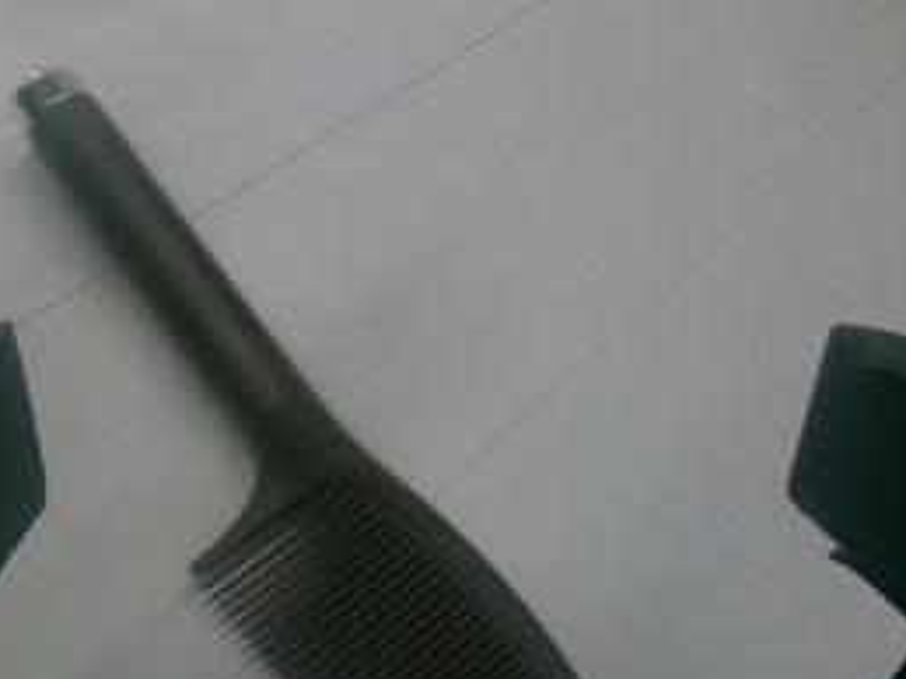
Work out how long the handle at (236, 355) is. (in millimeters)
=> 107 mm
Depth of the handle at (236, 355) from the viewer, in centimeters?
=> 17.2 cm
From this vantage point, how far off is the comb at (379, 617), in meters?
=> 0.168 m
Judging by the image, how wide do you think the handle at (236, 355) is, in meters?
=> 0.017 m
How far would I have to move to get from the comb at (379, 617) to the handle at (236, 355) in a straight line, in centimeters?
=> 6.7 cm
